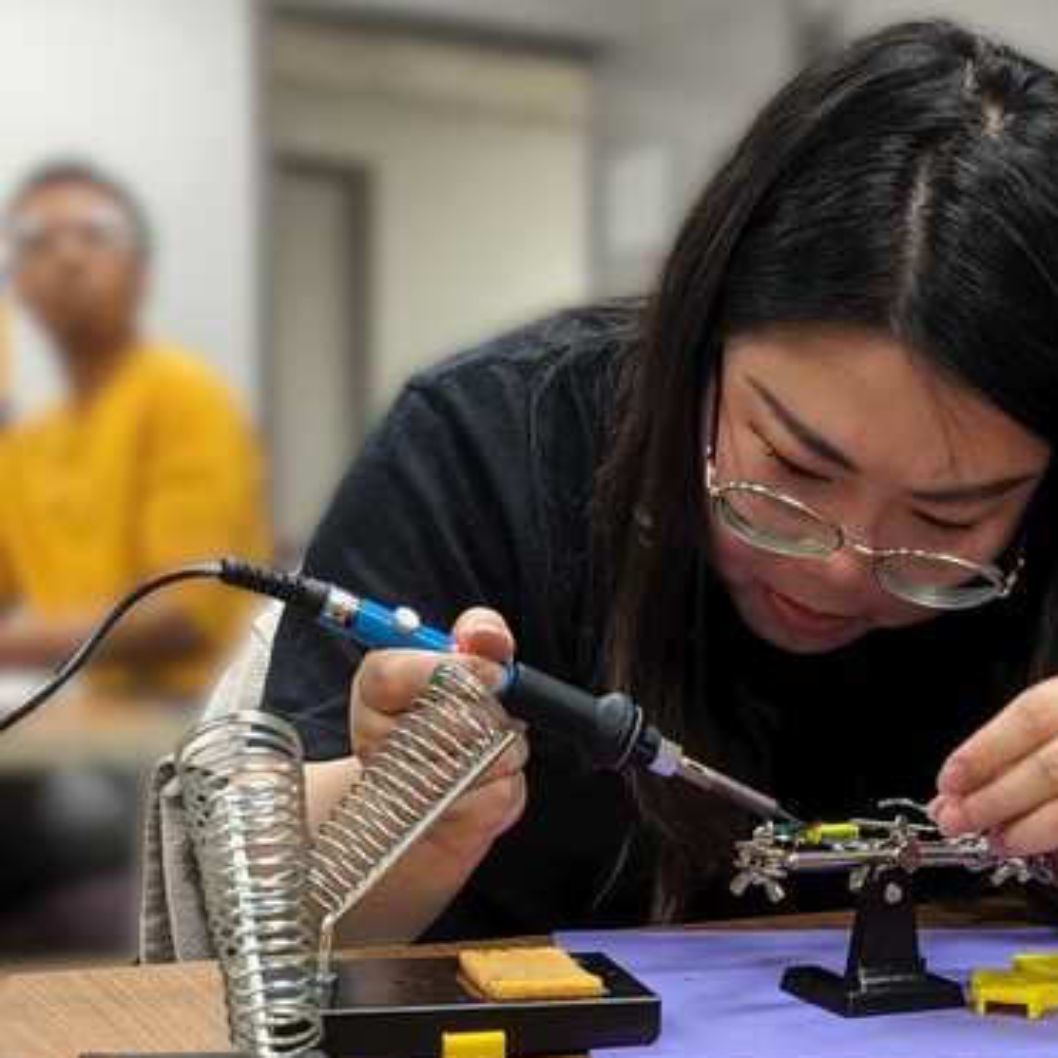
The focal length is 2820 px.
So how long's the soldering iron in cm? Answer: 21.2
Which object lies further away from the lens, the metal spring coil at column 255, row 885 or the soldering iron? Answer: soldering iron
